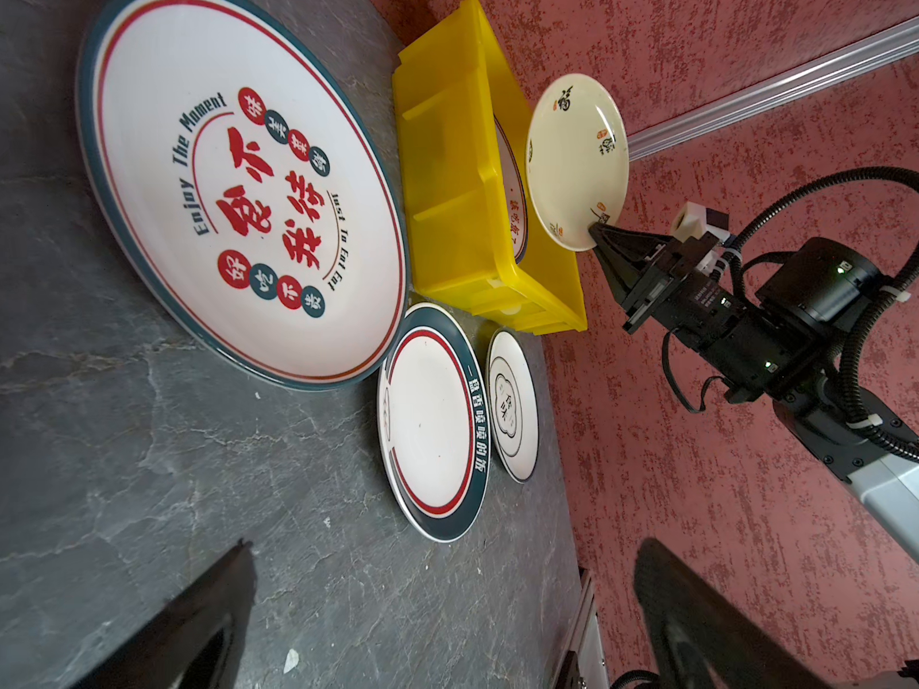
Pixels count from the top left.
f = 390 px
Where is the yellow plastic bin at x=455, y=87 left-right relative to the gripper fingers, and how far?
1.3 centimeters right, more or less.
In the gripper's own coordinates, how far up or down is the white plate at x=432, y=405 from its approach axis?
Go 11.0 centimeters down.
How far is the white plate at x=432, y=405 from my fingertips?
Distance is 24.5 centimeters.
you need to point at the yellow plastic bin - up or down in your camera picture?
Up, in its own frame.
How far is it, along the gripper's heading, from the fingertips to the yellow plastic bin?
32.7 centimeters.
